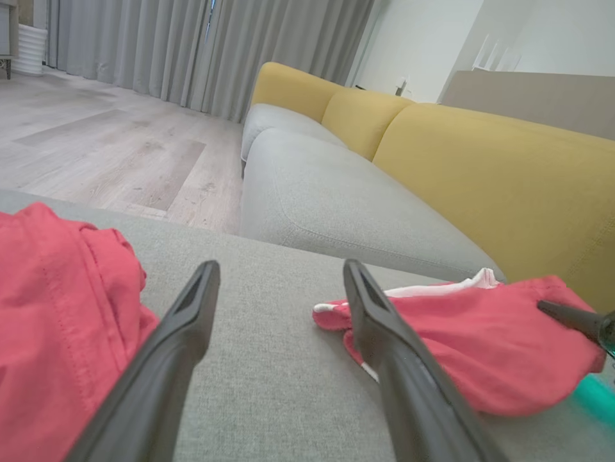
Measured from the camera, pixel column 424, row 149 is 125.8 centimeters away.
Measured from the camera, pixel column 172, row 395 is 6.5 centimeters away.
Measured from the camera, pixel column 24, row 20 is 213.5 centimeters away.
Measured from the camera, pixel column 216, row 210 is 126.8 centimeters away.
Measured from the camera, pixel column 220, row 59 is 313.8 centimeters away.
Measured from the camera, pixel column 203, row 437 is 14.7 centimeters away.
